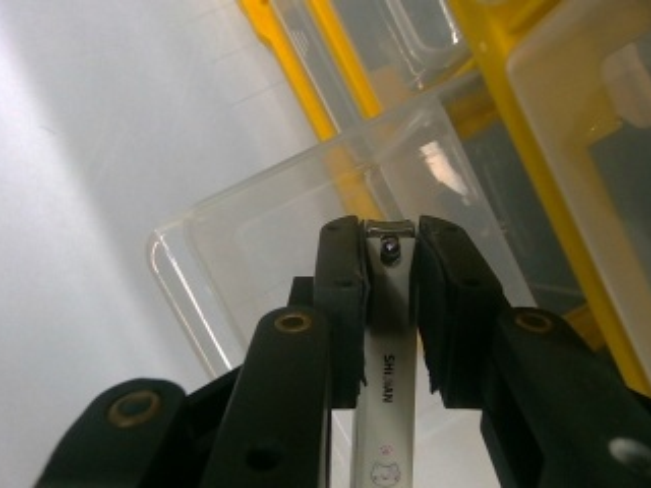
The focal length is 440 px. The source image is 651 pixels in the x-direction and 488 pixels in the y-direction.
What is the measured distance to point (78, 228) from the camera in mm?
288

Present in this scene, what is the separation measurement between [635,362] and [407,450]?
5.4 cm

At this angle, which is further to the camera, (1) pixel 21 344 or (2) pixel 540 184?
(1) pixel 21 344

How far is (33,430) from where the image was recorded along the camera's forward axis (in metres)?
0.284

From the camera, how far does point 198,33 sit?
296mm

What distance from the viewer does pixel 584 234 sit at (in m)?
0.091

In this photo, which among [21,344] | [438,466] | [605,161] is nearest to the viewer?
[605,161]

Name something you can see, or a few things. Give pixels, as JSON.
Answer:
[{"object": "pulled-out clear drawer", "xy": [259, 267]}]

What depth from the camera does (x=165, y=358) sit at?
29.3cm

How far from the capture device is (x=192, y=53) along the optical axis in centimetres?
29.6

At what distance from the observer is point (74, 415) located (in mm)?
287

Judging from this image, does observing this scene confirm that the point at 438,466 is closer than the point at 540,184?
No

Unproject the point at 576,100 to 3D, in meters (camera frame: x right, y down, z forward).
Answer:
(0.053, -0.030, 0.089)

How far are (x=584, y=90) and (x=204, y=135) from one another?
0.250 metres

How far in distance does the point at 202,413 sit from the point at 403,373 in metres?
0.040

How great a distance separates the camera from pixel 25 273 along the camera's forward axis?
28.4cm

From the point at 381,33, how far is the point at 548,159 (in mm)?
110

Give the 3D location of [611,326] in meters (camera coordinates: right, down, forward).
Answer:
(0.068, 0.019, 0.100)
